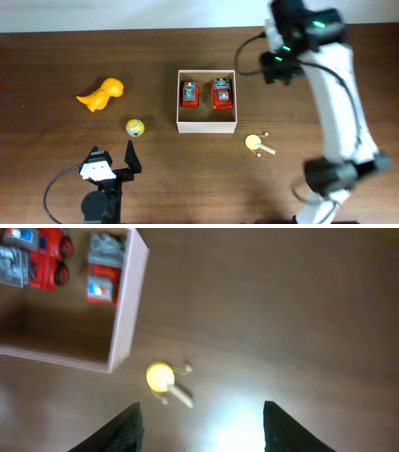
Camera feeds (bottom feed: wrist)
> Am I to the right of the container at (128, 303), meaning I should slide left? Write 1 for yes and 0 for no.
1
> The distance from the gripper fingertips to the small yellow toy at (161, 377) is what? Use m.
Approximately 0.286 m
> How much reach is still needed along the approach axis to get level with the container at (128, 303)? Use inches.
Approximately 8.3 in
